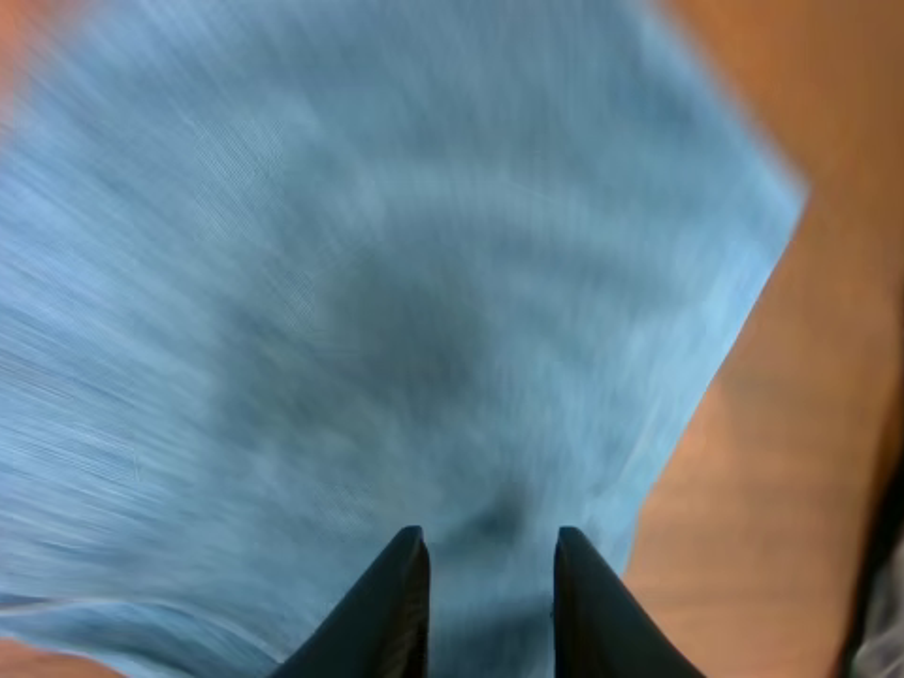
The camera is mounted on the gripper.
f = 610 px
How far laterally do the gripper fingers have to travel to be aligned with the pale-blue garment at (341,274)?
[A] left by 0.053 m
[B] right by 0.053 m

A

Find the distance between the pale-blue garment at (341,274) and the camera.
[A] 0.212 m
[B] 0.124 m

A

